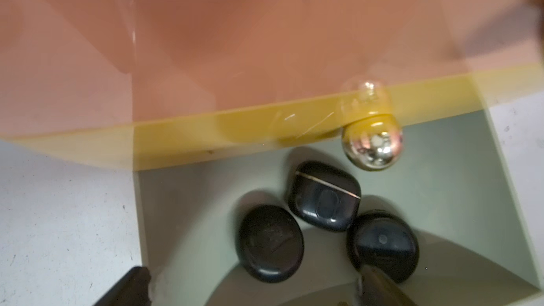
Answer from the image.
**Question:** The black case seen at x=326, y=192: how wide?
a: 10.6 centimetres b: 5.2 centimetres
**Answer:** b

